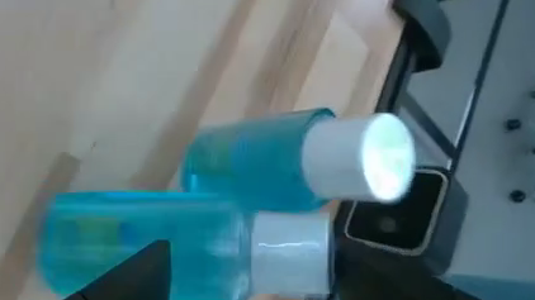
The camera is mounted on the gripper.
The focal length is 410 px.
How long is it, the white cap near (358,150)?
1. 3.0 centimeters 2. 4.5 centimeters
1
What's the white cap near (358,150)'s width?
1. 4.0 centimeters 2. 2.2 centimeters
2
Which one is deeper in the image, the blue bottle near (100,225) or the white cap near (358,150)?
1. the white cap 2. the blue bottle
2
